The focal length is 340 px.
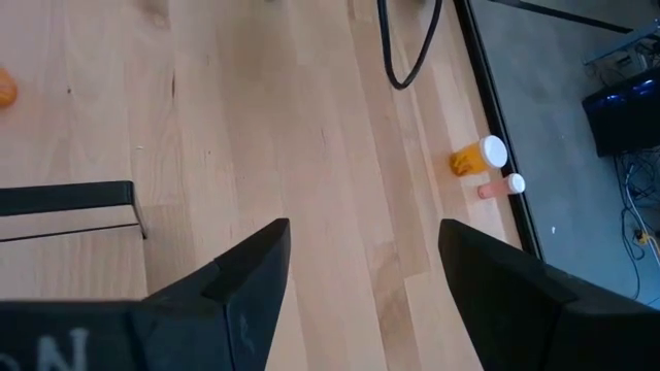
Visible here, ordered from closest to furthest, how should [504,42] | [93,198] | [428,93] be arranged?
[93,198], [428,93], [504,42]

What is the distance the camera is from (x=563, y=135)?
2.21 metres

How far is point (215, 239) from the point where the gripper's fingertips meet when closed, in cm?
25.6

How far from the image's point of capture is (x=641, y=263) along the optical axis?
88.76 inches

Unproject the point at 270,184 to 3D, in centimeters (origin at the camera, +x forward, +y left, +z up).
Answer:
(37.0, 6.6, 0.0)

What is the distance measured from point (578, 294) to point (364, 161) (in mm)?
375

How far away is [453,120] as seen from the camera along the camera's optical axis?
20.81 inches

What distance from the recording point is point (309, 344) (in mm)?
347

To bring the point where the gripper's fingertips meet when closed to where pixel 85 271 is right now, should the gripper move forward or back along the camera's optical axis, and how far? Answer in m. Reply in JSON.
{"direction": "forward", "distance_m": 0.132}

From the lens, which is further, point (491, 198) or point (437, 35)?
point (437, 35)

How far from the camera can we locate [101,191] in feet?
0.47

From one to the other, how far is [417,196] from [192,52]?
328 mm

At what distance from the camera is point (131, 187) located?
0.15 metres

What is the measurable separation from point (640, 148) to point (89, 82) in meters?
2.93

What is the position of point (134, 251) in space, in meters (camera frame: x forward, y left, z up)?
(0.259, 0.152, -0.052)

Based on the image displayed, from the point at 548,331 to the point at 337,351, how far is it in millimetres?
334

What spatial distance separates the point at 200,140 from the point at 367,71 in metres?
0.25

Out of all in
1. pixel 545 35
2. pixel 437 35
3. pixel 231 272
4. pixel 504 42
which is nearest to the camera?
pixel 231 272

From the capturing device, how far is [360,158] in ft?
1.42

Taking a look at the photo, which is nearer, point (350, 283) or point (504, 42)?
point (350, 283)

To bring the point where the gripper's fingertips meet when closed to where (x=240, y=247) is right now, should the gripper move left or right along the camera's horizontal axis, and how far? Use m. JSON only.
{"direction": "left", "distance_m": 0.033}

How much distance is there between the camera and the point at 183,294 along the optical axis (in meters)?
0.06

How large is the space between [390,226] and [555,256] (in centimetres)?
190.3

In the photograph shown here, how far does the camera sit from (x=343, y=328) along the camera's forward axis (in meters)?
0.37

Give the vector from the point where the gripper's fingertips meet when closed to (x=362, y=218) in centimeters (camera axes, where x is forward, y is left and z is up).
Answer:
(30.3, -2.8, -2.3)

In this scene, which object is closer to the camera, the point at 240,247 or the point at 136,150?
the point at 240,247

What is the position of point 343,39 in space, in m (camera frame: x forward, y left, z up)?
(0.467, -0.018, 0.203)
